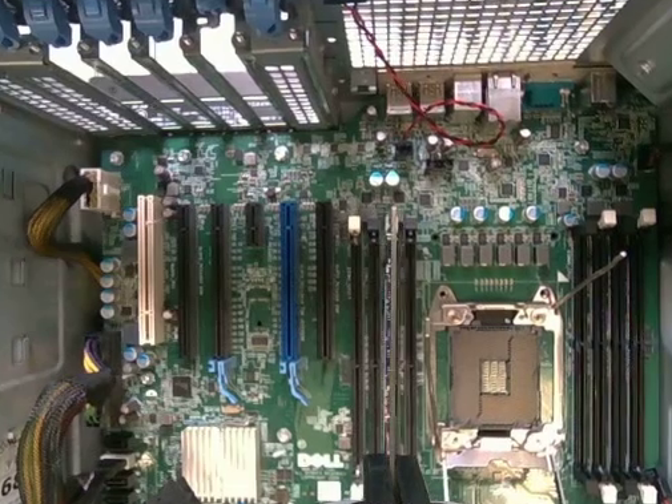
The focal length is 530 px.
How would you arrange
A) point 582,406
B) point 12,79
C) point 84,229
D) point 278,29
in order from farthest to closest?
1. point 84,229
2. point 582,406
3. point 12,79
4. point 278,29

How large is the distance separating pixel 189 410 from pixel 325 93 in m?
0.198

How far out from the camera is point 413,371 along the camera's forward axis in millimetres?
295

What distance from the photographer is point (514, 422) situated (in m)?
0.291

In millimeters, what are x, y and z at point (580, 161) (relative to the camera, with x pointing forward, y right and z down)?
(294, 139, -51)

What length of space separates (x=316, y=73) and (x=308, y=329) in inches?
5.73

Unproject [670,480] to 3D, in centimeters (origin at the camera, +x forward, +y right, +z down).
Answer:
(27.4, 18.3, 12.5)

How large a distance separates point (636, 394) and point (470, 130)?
0.175 meters

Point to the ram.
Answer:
(390, 334)

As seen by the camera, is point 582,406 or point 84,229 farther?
point 84,229

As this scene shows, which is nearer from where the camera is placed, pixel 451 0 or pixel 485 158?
pixel 451 0

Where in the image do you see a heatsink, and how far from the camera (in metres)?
(220, 459), 0.299 metres

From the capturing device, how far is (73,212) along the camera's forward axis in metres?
0.306

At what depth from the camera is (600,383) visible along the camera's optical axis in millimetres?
285

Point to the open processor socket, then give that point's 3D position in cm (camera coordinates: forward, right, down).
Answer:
[495, 379], at (29.3, 9.1, 7.3)

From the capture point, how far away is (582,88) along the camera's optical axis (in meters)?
0.286

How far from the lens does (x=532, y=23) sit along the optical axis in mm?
221

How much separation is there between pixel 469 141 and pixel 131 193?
201mm

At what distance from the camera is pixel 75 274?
0.994 ft

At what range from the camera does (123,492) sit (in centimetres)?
30.8
